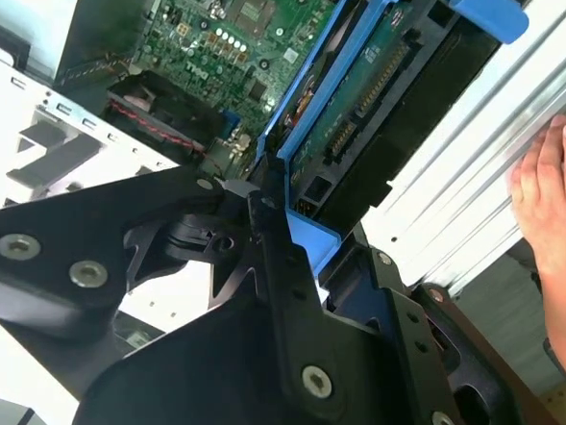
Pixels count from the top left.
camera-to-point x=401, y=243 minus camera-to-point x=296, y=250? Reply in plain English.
The distance from the camera to point x=401, y=243 minus the distance to point x=296, y=250 comes out to 44.7 cm.
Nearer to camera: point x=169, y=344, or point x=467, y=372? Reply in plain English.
The nearer to the camera, of point x=169, y=344 and point x=467, y=372, is point x=169, y=344.
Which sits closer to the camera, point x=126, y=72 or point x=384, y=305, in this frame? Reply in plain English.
Between point x=126, y=72 and point x=384, y=305, the one closer to the camera is point x=384, y=305.
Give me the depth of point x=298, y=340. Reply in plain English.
Looking through the camera, point x=298, y=340 is about 6.9 cm away.
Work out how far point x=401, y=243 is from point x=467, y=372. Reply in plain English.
Point x=467, y=372 lies at a distance from point x=401, y=243 of about 45.9 cm.
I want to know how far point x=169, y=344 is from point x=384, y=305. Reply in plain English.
A straight line from point x=169, y=344 to point x=384, y=305 would be 5.6 cm long.
